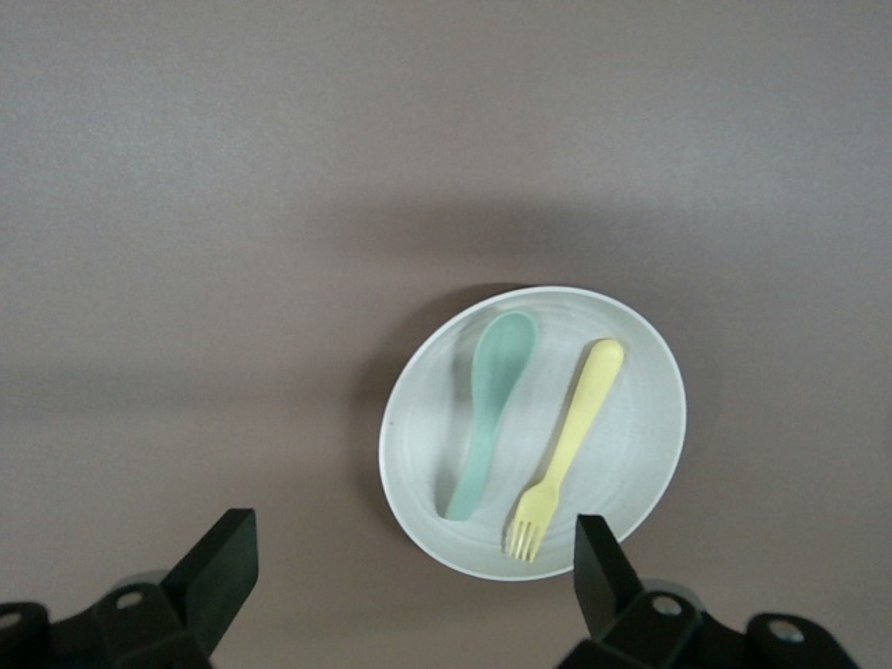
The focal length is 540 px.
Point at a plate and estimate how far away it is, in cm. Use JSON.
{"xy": [618, 480], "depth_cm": 37.9}
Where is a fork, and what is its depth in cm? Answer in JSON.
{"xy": [537, 505], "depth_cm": 36.9}
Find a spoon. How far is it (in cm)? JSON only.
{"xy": [506, 344], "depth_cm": 32.5}
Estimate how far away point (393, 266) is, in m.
0.317
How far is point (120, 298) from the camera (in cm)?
29.3
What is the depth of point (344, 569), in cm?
36.4
